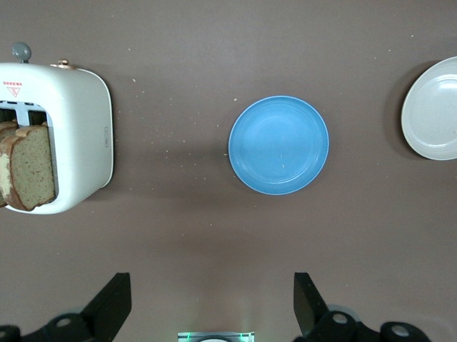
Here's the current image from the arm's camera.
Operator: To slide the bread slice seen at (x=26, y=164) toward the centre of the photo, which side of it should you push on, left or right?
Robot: left
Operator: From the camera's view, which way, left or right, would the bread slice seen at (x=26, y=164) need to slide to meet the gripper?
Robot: right
